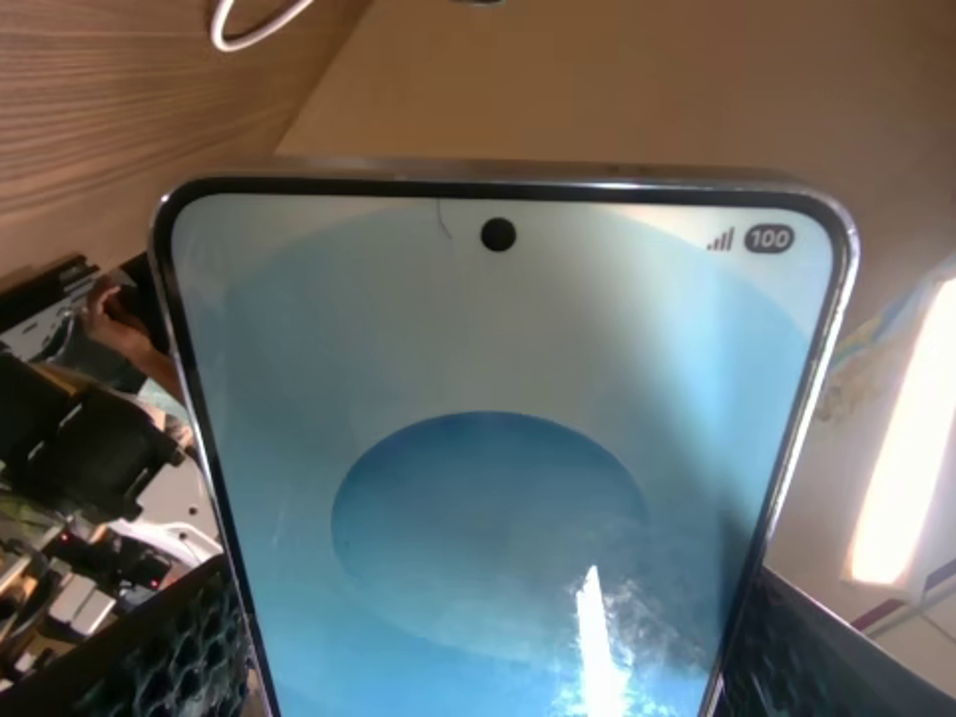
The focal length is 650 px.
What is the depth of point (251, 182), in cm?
6.1
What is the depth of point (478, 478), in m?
0.075
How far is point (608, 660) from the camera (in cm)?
8.8
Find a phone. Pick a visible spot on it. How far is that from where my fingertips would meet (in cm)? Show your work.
Where the fingertips would meet: pixel (484, 589), depth ≈ 9.5 cm
Phone: pixel (500, 351), depth ≈ 6.8 cm
Ahead = object depth − fingertip depth = 6.8 − 9.5 = -2.7 cm
Right of the fingertips ≈ 0.2 cm
Down from the fingertips ≈ -3.5 cm
Straight-line distance = √(ahead² + right² + down²) = √((-2.7)² + 0.2² + (-3.5)²) = 4.4 cm
